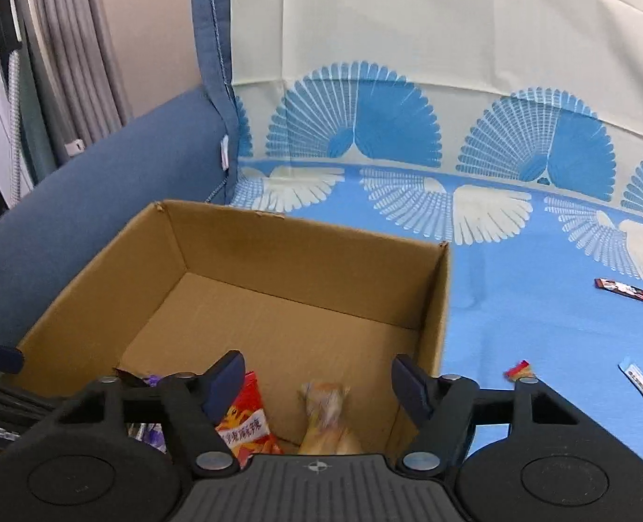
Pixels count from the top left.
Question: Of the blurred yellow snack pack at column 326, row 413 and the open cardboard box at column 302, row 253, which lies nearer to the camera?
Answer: the blurred yellow snack pack

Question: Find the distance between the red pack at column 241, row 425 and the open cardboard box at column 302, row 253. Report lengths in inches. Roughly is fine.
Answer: 6 inches

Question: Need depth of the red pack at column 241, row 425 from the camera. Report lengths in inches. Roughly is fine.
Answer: 9 inches

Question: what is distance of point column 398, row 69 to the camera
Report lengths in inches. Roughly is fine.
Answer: 17 inches

